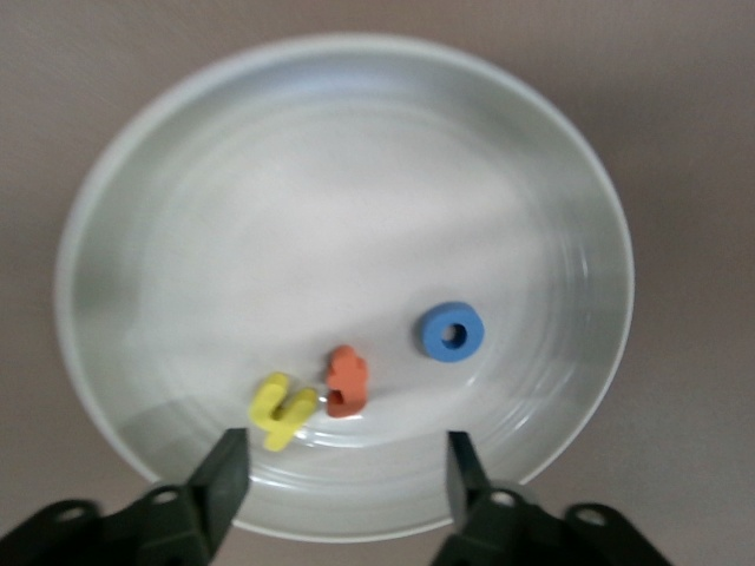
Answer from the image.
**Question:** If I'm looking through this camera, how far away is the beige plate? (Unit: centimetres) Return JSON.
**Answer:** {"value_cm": 15.0}

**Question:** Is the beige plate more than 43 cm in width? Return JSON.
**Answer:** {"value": false}

